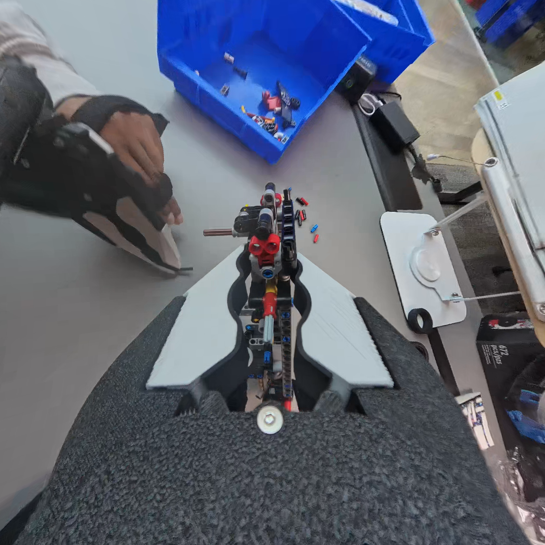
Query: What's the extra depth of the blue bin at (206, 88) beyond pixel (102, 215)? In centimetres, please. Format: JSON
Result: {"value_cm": 9.3}
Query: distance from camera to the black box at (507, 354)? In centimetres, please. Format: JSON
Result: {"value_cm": 39.9}
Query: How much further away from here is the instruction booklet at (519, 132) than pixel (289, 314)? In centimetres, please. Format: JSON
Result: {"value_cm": 15.0}
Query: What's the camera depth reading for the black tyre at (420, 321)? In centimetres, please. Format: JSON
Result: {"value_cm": 40.1}
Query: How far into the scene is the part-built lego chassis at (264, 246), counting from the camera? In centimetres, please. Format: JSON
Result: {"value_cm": 11.4}
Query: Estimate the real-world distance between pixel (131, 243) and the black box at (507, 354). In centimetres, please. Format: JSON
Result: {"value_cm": 60.5}
